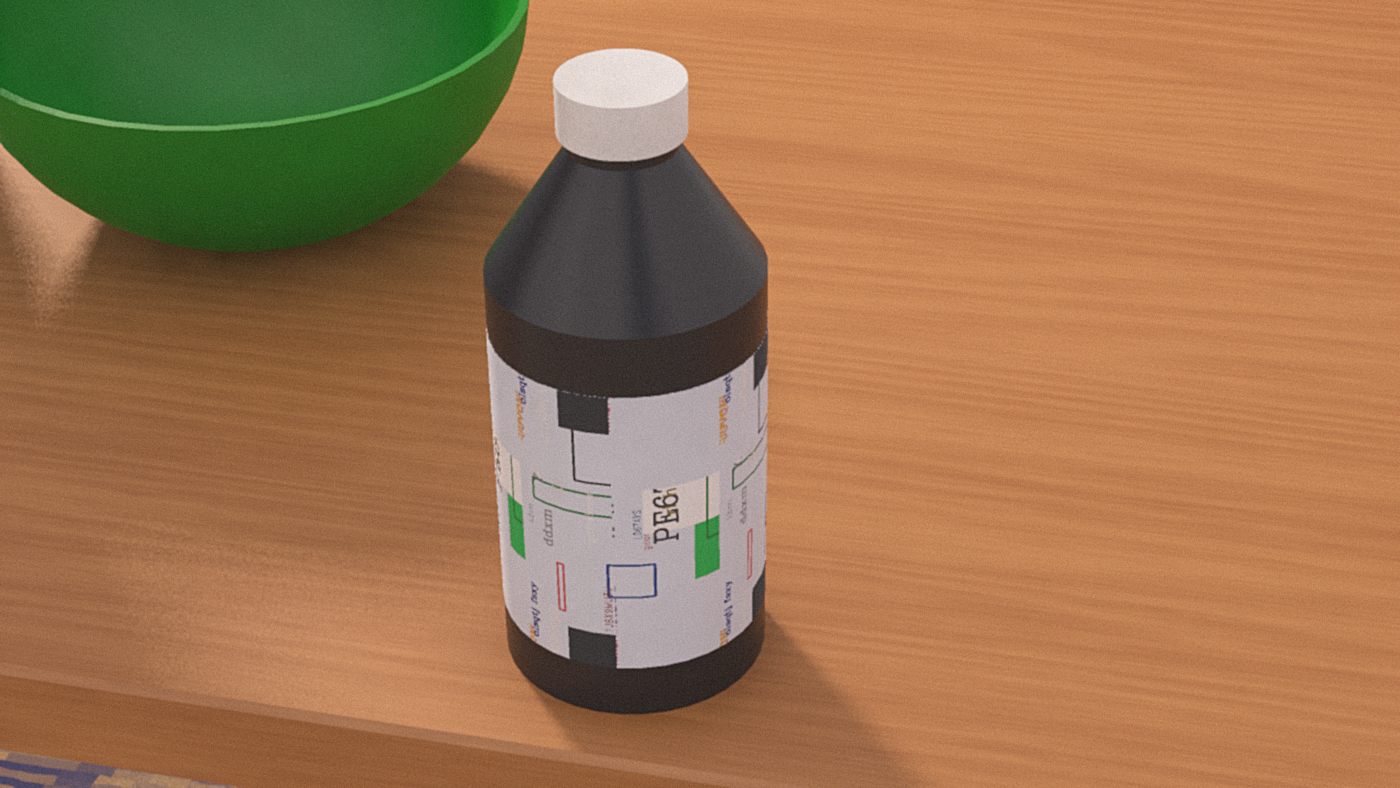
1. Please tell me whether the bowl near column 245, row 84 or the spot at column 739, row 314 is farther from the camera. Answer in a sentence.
The bowl near column 245, row 84 lies farther out.
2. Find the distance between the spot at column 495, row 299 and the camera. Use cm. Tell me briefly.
Maybe 55.0 cm.
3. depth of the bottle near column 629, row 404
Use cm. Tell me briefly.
Depth: 54.5 cm.
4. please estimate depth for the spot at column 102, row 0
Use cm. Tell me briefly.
Depth: 84.6 cm.
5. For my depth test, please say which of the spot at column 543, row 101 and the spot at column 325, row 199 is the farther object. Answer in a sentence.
That's the spot at column 543, row 101.
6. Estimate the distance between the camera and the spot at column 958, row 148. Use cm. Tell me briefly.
Looks like 84.5 cm.
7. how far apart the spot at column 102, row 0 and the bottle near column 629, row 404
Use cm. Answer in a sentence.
I'd say 38.5 cm.
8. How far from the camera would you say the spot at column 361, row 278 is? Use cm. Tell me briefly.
Looks like 77.3 cm.
